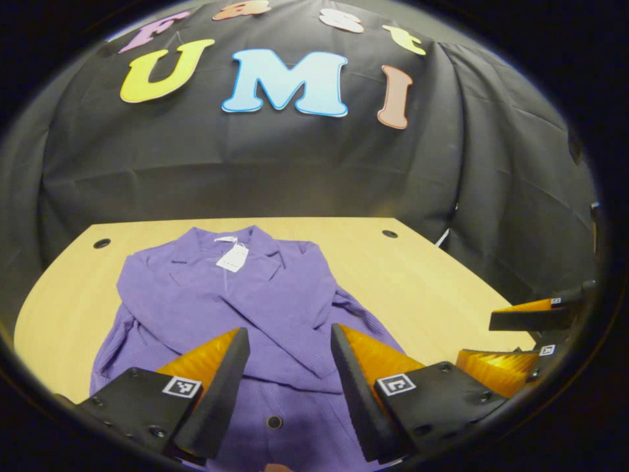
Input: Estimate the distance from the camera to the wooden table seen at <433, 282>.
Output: I'd estimate 45.2cm.
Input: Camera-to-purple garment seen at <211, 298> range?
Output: Looks like 28.0cm.
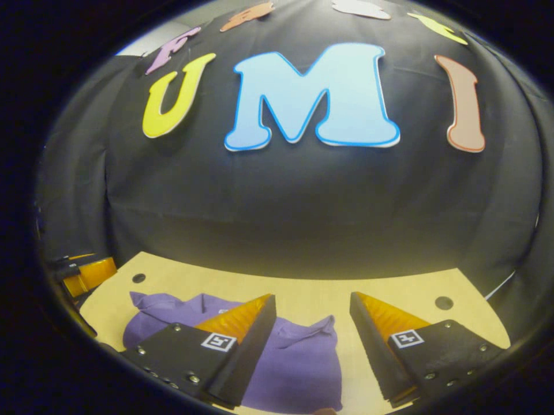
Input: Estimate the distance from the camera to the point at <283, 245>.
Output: I'd estimate 39.4cm.
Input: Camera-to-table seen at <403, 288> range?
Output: Looks like 32.4cm.
